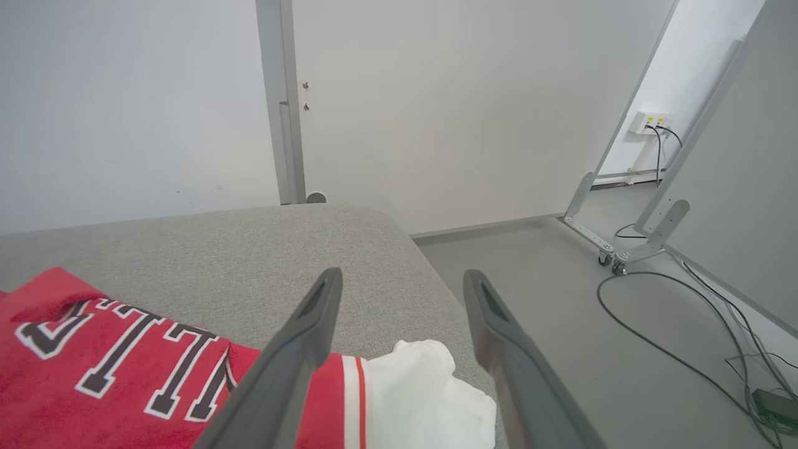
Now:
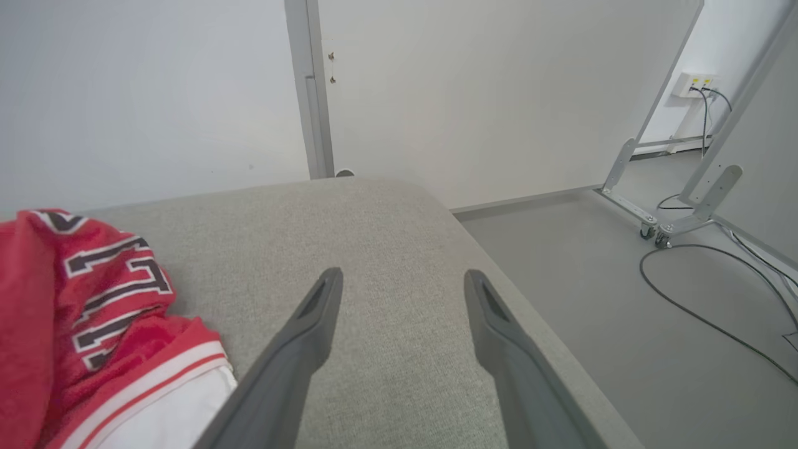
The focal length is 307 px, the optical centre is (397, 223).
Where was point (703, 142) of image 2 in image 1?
[657, 175]
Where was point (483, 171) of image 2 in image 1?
[452, 198]
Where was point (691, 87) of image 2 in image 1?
[646, 125]
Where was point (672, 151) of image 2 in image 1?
[630, 182]
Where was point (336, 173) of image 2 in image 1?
[307, 196]
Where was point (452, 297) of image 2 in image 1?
[406, 330]
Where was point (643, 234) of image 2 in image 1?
[601, 261]
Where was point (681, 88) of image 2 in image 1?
[637, 125]
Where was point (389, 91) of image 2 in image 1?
[362, 121]
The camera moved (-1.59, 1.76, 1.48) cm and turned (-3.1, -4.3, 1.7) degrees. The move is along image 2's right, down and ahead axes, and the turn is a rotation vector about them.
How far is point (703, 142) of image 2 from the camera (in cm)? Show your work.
Match in image 1: (657, 175)
Lens distortion: too large to triangulate
Depth ≈ 137.6 cm
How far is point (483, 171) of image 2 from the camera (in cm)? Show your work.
Match in image 1: (452, 198)
Lens distortion: small
Corrected for the turn = (452, 198) rotated by (3.1, 4.3, -1.7) degrees = (476, 179)
Disparity in y = 179 - 171 = 8 px, too small to triangulate
Depth ≈ 79.3 cm
